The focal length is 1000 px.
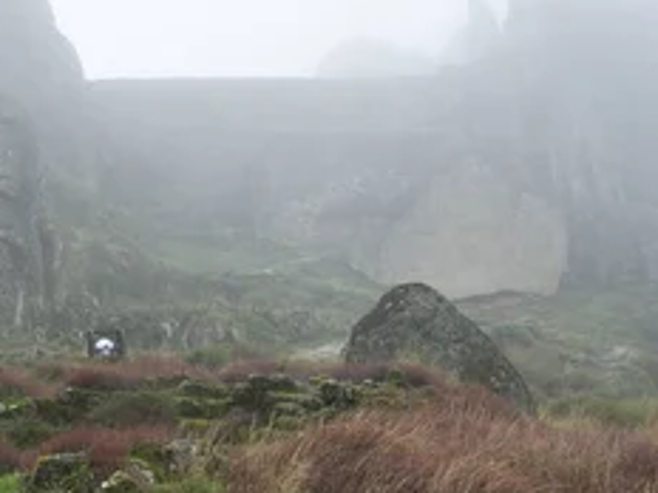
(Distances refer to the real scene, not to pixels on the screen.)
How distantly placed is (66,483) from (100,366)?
17490mm

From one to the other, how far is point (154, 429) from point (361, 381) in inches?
335

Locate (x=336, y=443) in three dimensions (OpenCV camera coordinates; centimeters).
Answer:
(7, 272, 1385)

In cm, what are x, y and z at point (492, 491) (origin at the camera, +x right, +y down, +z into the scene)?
(181, 280, 1166)

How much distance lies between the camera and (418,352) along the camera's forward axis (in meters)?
32.1

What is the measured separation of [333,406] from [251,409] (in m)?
1.95

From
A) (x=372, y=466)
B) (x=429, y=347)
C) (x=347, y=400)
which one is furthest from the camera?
(x=429, y=347)

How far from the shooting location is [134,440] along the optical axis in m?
17.4

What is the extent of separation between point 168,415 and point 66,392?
3.67 m

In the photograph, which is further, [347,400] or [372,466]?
[347,400]

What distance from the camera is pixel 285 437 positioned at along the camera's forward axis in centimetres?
1513

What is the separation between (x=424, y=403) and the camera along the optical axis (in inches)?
832

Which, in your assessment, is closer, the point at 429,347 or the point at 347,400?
the point at 347,400

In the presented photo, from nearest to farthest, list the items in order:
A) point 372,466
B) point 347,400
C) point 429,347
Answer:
point 372,466 → point 347,400 → point 429,347

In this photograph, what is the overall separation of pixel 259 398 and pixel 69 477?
26.6 feet

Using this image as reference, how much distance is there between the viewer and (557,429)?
18.3 m

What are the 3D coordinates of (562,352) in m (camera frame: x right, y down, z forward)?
(16.74, 7.85, 75.83)

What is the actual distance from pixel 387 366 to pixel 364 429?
14549 mm

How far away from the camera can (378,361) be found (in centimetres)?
3205

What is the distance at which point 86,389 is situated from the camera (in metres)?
25.6

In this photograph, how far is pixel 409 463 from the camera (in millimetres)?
12701

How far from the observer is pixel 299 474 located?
12.6 meters
